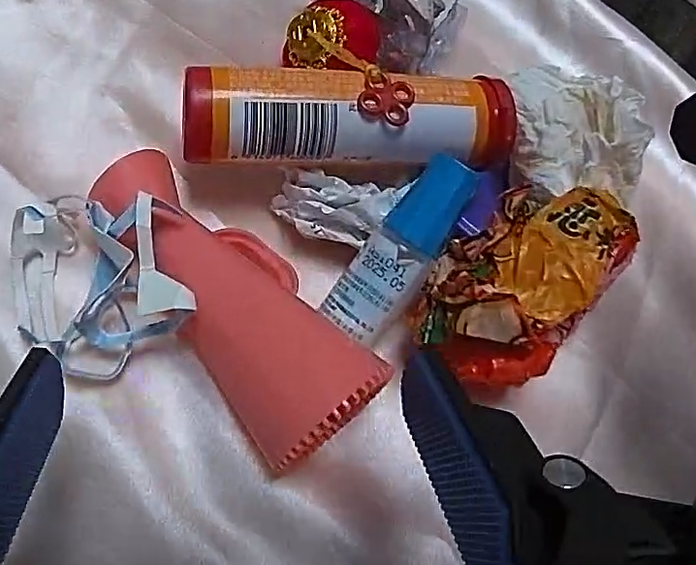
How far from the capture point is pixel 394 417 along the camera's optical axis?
0.536ft

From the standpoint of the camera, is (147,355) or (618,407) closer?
(147,355)

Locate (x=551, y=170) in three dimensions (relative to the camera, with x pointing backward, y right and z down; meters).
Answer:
(-0.176, 0.064, -0.033)

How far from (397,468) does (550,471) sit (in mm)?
76

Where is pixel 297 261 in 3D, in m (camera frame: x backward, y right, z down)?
(-0.177, -0.015, -0.006)

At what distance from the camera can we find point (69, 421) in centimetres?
14.1

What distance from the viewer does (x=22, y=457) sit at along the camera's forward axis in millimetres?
90

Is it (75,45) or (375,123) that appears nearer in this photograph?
(375,123)

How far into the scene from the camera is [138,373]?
15.1 cm

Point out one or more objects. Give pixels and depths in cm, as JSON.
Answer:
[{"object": "flat pink tube", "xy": [237, 316], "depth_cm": 13.8}, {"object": "orange-red wrapper", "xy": [538, 287], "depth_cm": 14.1}, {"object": "red ornament", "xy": [325, 35], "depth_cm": 18.6}, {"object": "orange tube", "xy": [344, 114], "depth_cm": 15.6}, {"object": "small blue-capped bottle", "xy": [407, 238], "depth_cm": 15.3}]

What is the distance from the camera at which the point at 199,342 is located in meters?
0.141

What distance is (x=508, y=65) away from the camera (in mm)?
236

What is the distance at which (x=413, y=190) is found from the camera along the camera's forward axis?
0.157 m

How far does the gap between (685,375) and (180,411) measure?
172 mm

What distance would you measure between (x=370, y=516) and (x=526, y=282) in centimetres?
7.1

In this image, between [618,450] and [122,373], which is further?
[618,450]

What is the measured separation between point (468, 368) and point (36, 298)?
119 mm

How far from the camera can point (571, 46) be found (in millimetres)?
243
